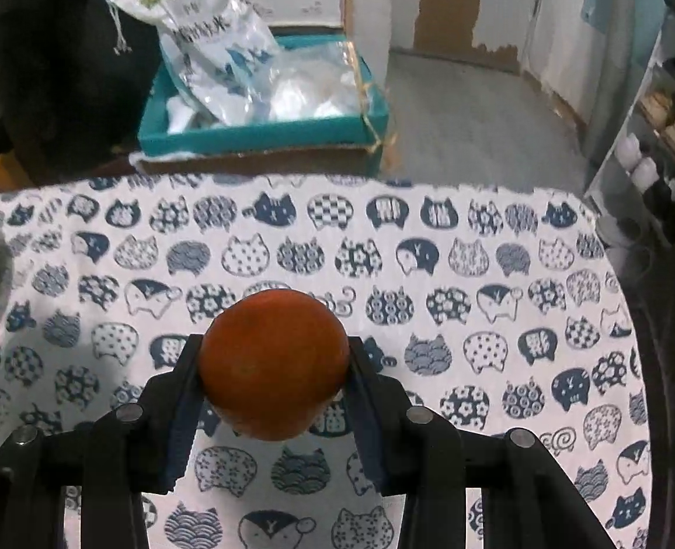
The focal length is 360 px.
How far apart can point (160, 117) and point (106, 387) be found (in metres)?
0.43

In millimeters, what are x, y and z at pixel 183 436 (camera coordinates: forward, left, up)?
(77, 36, -41)

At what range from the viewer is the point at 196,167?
462 millimetres

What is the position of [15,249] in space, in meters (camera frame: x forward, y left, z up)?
(0.263, 0.331, 0.022)

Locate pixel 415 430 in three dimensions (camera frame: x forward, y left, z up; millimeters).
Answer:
(76, -19, -35)

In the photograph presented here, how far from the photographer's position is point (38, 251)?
0.26 m

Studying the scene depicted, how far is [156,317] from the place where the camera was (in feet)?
0.87

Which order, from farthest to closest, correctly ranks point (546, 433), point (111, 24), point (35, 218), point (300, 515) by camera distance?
point (111, 24)
point (35, 218)
point (546, 433)
point (300, 515)

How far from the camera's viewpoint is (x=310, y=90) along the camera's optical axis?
462mm

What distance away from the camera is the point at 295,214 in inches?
12.57

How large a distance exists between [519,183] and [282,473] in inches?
40.73

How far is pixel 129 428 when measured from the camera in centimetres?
6.5

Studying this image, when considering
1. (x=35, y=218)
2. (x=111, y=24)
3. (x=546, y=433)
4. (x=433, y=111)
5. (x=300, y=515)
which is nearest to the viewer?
(x=300, y=515)

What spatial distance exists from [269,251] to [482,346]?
199mm

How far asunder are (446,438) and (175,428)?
0.06 m

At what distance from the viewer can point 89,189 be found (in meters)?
0.31

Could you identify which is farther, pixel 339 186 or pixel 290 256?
pixel 339 186

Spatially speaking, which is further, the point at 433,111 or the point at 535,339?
the point at 433,111

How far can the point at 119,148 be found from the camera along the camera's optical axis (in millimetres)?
736

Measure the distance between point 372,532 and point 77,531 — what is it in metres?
0.21

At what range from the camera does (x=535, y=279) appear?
0.31 m

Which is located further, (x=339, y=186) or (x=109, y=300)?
(x=339, y=186)

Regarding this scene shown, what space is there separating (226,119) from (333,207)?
26.0cm
